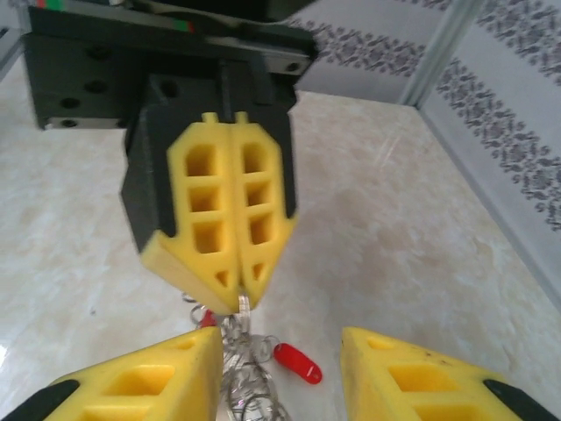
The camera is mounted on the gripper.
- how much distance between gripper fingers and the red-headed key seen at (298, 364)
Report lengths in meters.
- 0.23m.
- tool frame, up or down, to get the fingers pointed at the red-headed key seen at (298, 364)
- Down.
